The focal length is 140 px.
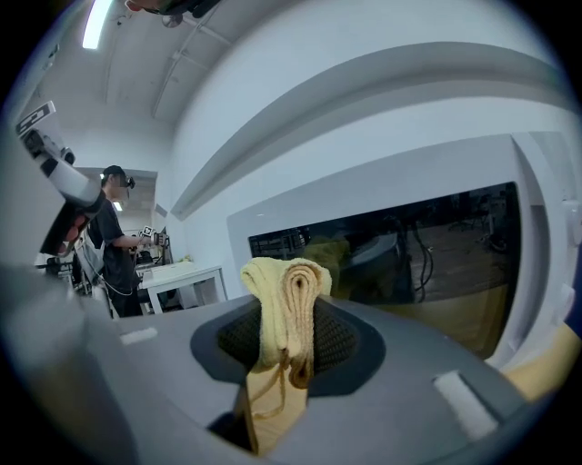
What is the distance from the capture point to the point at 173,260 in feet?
5.001

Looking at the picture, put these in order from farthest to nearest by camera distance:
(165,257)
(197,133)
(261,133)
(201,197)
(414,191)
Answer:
(165,257) > (201,197) > (197,133) > (261,133) > (414,191)

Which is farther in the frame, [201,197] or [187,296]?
[187,296]

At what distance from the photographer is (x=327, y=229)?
111 millimetres

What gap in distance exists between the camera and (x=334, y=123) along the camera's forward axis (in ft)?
1.603

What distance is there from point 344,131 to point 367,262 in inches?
22.90

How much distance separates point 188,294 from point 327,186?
2.284m

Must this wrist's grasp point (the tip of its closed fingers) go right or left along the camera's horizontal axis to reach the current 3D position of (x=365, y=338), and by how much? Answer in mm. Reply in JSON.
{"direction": "right", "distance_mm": 37}

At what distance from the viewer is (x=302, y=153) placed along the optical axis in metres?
0.586

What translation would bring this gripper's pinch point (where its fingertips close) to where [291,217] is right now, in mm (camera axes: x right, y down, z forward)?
(7, -62, 22)

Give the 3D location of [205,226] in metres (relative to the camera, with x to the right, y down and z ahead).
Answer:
(-0.806, -0.008, 1.186)

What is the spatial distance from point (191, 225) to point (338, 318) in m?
1.843

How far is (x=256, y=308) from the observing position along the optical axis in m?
0.081

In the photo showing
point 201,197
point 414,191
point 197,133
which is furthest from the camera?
point 201,197

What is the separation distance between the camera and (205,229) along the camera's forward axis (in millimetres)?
1189

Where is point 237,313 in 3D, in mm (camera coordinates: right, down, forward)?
(-29, 48, 66)

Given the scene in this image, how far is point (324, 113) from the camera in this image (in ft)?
1.662

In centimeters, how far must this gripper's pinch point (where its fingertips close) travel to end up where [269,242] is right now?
5.8

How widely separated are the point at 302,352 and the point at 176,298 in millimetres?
2374

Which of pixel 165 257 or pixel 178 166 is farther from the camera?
pixel 165 257

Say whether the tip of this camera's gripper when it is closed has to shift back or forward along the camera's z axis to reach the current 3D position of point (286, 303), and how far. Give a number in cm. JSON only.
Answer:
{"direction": "back", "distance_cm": 2.9}

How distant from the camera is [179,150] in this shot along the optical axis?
1279mm

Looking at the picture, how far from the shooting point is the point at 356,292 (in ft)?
0.349

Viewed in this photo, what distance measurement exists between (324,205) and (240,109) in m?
0.823

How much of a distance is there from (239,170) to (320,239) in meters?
0.907

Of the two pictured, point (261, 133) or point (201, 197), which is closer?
point (261, 133)

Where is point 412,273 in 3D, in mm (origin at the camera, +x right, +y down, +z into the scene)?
(91, 35, 80)
